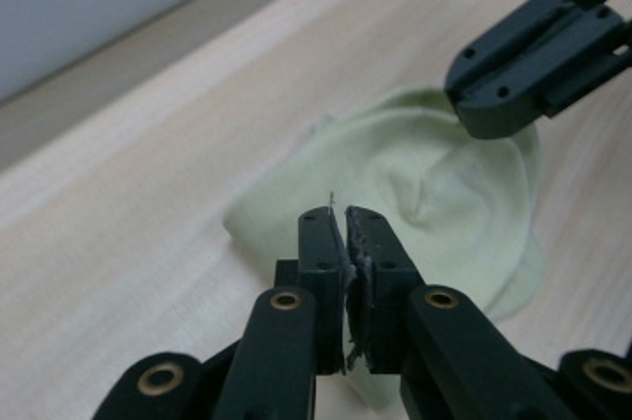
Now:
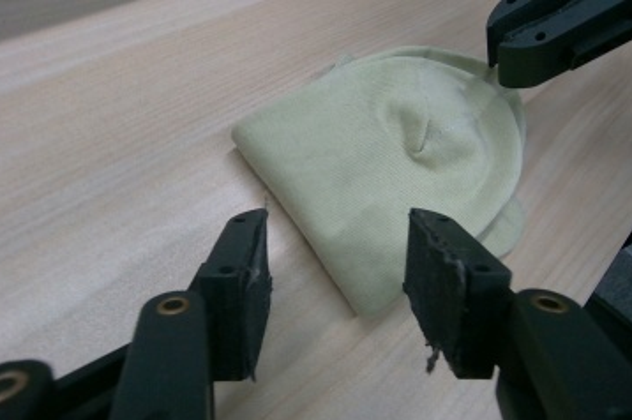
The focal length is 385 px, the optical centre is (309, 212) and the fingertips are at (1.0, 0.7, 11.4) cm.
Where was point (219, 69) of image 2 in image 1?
[204, 155]
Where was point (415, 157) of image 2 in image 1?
[412, 222]
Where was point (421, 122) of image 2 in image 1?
[412, 184]
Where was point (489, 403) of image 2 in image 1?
out of view
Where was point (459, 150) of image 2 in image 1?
[457, 209]
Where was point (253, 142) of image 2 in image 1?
[244, 232]
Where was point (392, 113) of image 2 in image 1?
[382, 178]
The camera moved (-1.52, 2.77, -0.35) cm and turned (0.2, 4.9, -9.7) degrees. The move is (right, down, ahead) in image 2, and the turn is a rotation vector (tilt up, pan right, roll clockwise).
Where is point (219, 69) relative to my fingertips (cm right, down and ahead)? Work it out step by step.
Match in image 1: (204, 155)
Lens distortion: small
Without the rotation = (204, 155) rotated by (-0.2, -4.9, 9.7) degrees = (179, 135)
Parallax in y = 135 − 69 = 66 px
Pixels from centre = 135 − 212 = -77 px
Depth = (focal length × move down − pixels from centre × move ahead) ÷ parallax = (385 × 2.77 − (-77) × (-0.35)) ÷ 66 = (1066.45 − 26.95) ÷ 66 = 1039.5 ÷ 66 = 15.8 cm
Right of the camera = (x − centre x) × depth ÷ focal length = (219 − 309) × 15.8 ÷ 385 = -3.7 cm
Down from the camera = (y − centre y) × depth ÷ focal length = (69 − 212) × 15.8 ÷ 385 = -5.9 cm
Offset = (right, down, depth) − fingertips = (-3.7, -5.9, 15.8) − (1.0, 0.7, 11.4) = (-4.7, -6.6, 4.4) cm
If I closed now, would that point be between the fingertips? no
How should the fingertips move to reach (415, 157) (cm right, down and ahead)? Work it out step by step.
Match in image 1: (412, 222)
Lens distortion: small
Without the rotation = (412, 222) rotated by (-0.2, -4.9, 9.7) degrees = (374, 237)
Parallax in y = 237 − 157 = 80 px
Pixels from centre = 237 − 212 = 25 px
Depth = (focal length × move down − pixels from centre × move ahead) ÷ parallax = (385 × 2.77 − 25 × (-0.35)) ÷ 80 = (1066.45 − (-8.75)) ÷ 80 = 1075.2 ÷ 80 = 13.4 cm
Right of the camera = (x − centre x) × depth ÷ focal length = (415 − 309) × 13.4 ÷ 385 = 3.7 cm
Down from the camera = (y − centre y) × depth ÷ focal length = (157 − 212) × 13.4 ÷ 385 = -1.9 cm
Offset = (right, down, depth) − fingertips = (3.7, -1.9, 13.4) − (1.0, 0.7, 11.4) = (2.7, -2.6, 2.0) cm
If I closed now, would that point be between the fingertips? no
